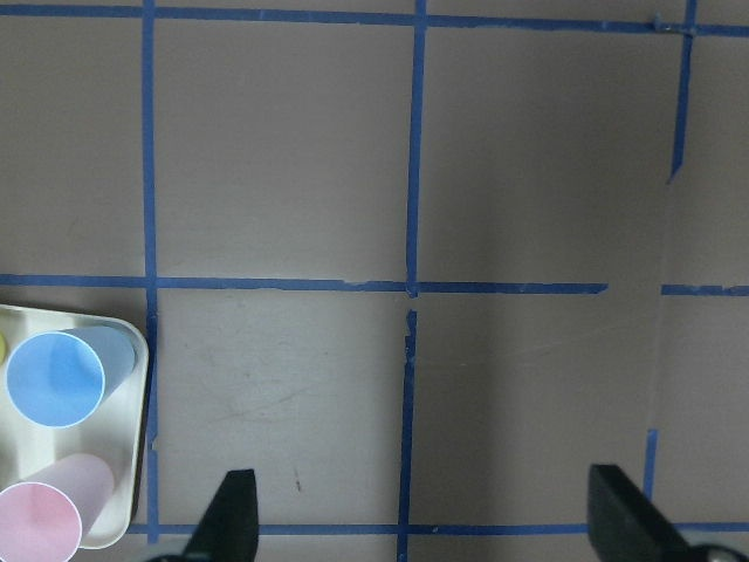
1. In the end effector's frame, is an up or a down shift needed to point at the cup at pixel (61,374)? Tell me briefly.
Move down.
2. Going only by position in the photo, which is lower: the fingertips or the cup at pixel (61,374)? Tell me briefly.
The fingertips are lower in the photo.
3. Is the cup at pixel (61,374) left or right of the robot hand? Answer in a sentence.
To grasp the cup at pixel (61,374), the jaws have to slide left.
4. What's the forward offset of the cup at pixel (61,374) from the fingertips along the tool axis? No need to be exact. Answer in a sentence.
In the gripper's forward direction, the gap from the tips to the cup at pixel (61,374) measures 302 millimeters.
